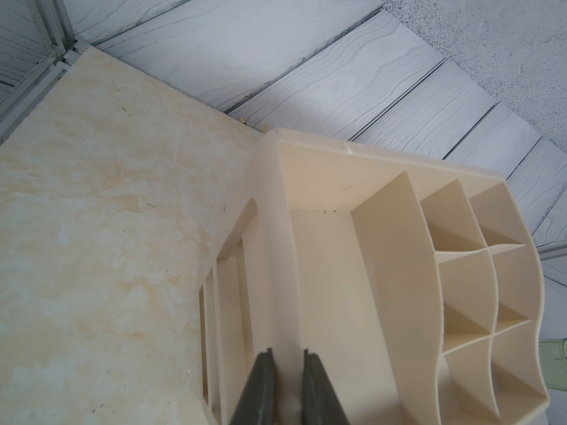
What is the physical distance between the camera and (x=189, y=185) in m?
0.379

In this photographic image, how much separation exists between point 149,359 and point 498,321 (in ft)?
1.145

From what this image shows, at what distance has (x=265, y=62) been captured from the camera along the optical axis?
397mm

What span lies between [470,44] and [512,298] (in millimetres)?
331

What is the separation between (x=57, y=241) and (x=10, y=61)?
27.8 cm

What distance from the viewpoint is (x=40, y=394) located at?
22.9cm

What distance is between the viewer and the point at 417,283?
5.82 inches

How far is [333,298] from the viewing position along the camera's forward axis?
0.169 metres

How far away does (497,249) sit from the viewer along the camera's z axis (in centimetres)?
17.0

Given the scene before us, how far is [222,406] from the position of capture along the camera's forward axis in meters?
0.163

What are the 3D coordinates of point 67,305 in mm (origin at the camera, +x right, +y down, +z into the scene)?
(-248, 100, 264)

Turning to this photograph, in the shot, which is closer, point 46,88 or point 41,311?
point 41,311

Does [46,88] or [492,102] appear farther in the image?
[492,102]

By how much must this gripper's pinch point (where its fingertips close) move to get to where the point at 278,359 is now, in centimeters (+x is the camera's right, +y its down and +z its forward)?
(-0.1, -0.7, -1.2)

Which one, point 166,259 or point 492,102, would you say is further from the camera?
point 492,102

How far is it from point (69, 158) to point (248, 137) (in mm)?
273

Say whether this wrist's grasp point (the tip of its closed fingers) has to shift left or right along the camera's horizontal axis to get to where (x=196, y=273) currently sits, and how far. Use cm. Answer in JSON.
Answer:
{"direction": "left", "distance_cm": 12.3}

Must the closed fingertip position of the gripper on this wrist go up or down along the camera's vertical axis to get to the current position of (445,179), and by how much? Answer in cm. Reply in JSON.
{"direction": "up", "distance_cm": 7.7}

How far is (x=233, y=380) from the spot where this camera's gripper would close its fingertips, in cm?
9.8

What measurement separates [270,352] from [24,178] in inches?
15.34

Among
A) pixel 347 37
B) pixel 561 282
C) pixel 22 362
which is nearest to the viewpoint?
pixel 22 362

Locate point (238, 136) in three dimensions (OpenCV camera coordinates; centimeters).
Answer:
(-8.6, -13.3, 45.6)

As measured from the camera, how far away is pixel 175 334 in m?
0.295

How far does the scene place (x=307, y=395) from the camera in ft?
0.229

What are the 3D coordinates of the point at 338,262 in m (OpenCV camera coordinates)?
(0.042, 0.036, 0.183)

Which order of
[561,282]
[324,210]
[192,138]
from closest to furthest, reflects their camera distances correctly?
[324,210], [192,138], [561,282]

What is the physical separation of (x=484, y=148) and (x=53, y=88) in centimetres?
72.7
